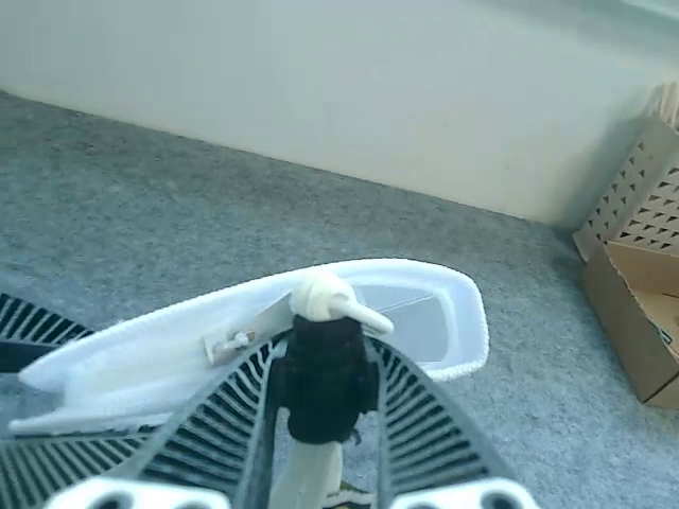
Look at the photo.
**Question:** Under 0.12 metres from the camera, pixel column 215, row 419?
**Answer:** yes

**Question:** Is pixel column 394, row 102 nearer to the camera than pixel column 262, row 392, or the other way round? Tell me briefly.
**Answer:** Pixel column 262, row 392.

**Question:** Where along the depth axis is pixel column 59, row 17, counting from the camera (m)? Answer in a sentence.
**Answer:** Pixel column 59, row 17 sits about 0.499 metres away.

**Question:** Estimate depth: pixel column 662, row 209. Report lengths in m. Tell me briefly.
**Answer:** 0.515 metres or so.

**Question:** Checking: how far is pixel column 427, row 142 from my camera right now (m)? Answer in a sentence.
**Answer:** Pixel column 427, row 142 sits about 0.569 metres away.

